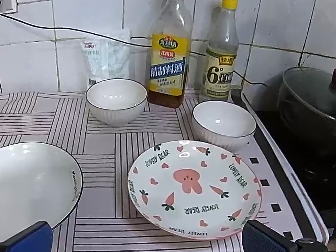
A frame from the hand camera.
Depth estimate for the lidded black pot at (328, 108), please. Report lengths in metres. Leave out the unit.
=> 0.506
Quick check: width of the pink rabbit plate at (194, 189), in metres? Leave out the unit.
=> 0.199
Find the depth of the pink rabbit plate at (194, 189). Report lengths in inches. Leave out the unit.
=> 18.1
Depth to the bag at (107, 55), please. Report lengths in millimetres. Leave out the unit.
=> 602
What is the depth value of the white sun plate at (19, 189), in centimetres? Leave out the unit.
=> 44.1
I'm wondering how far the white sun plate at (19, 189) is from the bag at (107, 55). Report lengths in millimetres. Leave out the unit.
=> 332
